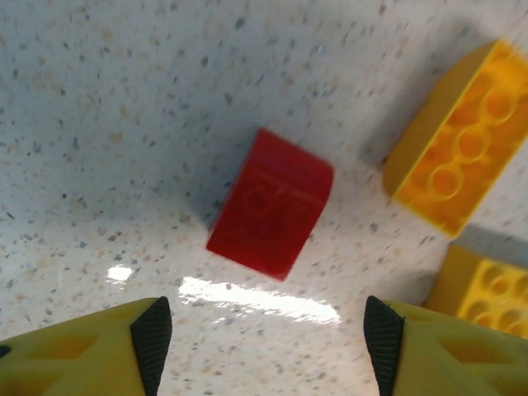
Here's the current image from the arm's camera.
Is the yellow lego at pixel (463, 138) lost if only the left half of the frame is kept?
yes

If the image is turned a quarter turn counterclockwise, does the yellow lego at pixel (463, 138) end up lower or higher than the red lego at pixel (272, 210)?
higher

